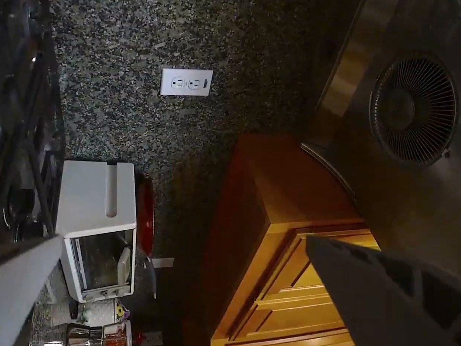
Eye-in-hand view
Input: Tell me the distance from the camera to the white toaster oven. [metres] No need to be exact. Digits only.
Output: 0.78
